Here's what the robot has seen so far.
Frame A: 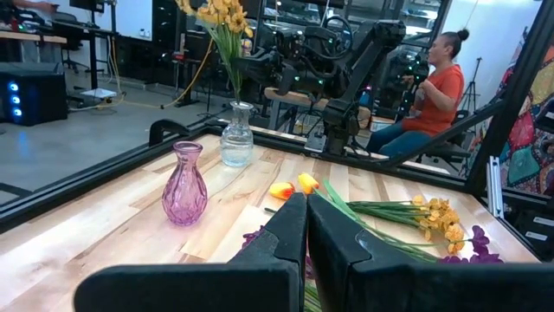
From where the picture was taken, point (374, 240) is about 0.07m away.
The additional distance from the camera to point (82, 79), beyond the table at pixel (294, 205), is 4.15m.
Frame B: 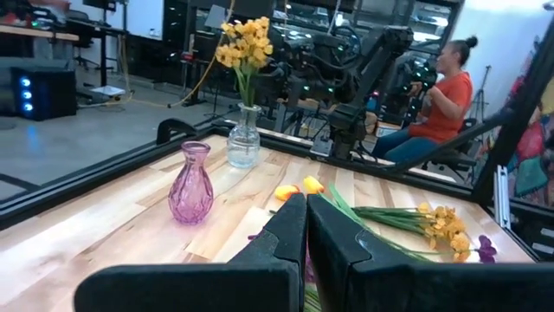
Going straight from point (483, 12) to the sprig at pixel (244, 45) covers 5.09m.
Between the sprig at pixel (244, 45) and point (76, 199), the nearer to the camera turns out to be point (76, 199).
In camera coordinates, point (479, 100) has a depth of 4.23m.
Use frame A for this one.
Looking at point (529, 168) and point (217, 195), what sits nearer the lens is point (217, 195).
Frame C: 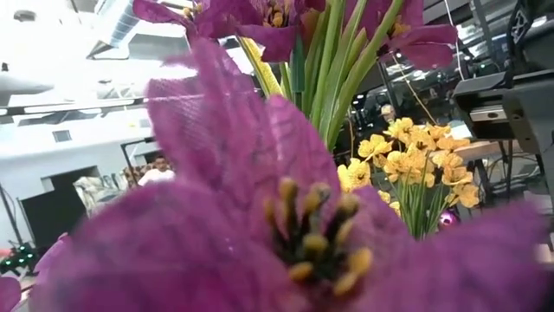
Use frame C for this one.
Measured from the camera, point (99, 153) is 3.61m away.
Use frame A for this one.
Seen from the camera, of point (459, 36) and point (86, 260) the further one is point (459, 36).
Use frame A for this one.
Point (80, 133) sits 2.83m from the camera.
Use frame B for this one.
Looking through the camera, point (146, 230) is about 0.36m away.
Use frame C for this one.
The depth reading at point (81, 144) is 3.53m.
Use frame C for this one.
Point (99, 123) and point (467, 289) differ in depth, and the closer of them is point (467, 289).
